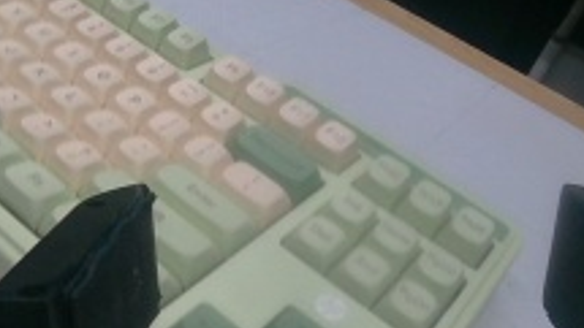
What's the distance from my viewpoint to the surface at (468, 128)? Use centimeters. Roughly 36.6 cm from the viewpoint.
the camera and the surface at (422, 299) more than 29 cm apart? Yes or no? No
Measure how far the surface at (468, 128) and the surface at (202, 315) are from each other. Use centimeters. It comes to 24.9 cm.
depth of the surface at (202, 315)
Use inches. Depth: 6.6 in.
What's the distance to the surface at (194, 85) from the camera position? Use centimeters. 24.9 cm or so.
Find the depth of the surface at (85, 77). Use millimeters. About 240 mm from the camera.
